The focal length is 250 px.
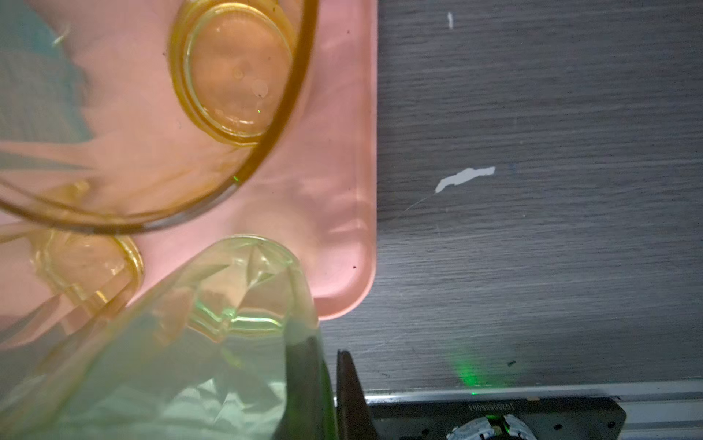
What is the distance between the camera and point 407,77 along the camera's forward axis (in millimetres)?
123

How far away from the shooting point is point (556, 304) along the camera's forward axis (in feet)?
0.538

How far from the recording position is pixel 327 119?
12.6 cm

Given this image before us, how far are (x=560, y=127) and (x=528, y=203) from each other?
0.040 meters

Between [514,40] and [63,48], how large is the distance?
21.6cm

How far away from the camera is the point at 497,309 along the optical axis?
0.165 m

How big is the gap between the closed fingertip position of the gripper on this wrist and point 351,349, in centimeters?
9.0

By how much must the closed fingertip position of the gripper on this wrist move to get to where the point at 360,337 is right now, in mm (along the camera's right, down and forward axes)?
(18, 26, 79)

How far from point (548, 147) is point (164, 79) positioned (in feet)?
0.663

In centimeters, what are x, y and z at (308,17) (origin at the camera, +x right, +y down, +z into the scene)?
(-1.3, -8.8, 11.3)

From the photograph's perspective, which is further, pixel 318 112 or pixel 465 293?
pixel 465 293

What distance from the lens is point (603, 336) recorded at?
6.76 inches

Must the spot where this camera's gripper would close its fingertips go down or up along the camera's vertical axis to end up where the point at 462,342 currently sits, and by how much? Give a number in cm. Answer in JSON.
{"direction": "down", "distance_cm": 3.0}

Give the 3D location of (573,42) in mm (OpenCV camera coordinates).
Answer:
(114, -81, 118)

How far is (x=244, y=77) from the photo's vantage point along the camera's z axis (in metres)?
0.121

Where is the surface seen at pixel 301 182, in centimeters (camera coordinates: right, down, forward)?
(-2.0, -2.0, 13.6)

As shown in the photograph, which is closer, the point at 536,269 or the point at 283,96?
the point at 283,96

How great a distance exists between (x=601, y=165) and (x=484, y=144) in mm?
67

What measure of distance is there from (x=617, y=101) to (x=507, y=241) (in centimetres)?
8.3

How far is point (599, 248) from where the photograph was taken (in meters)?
0.151

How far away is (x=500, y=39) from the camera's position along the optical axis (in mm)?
118

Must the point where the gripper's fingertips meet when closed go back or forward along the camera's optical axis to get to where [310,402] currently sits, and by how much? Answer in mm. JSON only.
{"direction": "back", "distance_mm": 27}

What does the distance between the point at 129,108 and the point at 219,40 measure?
0.057m

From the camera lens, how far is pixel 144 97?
123 millimetres

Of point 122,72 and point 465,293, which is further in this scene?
point 465,293
